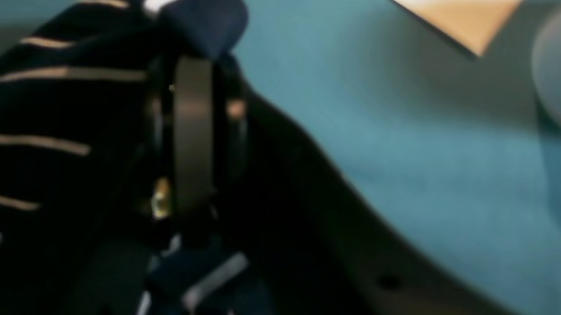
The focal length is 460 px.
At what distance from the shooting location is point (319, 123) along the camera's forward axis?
10.13 inches

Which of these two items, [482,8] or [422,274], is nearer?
[422,274]

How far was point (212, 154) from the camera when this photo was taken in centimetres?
9.5

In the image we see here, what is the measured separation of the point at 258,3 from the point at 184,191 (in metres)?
0.189

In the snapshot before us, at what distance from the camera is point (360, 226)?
69 millimetres

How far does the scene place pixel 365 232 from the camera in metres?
0.068

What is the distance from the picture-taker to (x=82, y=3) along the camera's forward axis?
0.690 ft

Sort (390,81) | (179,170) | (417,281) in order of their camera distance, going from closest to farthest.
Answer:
(417,281) → (179,170) → (390,81)

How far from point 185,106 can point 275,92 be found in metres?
0.165

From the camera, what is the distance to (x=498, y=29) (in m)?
0.278

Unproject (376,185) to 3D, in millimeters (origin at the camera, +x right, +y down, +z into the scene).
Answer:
(49, 14, 258)

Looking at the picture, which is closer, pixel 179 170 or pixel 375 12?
pixel 179 170

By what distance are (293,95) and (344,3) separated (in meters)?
0.063

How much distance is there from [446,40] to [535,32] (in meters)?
0.052

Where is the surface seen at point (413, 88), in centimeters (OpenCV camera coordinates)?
(7.2, -3.9, 26.7)

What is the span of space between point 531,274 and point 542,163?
0.059 meters

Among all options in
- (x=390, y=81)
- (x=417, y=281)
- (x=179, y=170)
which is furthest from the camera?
(x=390, y=81)

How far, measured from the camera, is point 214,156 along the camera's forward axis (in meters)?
0.096

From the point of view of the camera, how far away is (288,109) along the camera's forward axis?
255 millimetres

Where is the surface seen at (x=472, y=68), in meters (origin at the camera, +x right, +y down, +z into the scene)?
(0.106, -0.051, 0.273)

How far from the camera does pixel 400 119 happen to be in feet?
0.865

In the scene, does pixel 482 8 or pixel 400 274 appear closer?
pixel 400 274

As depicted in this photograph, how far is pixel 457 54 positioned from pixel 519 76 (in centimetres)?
3.6
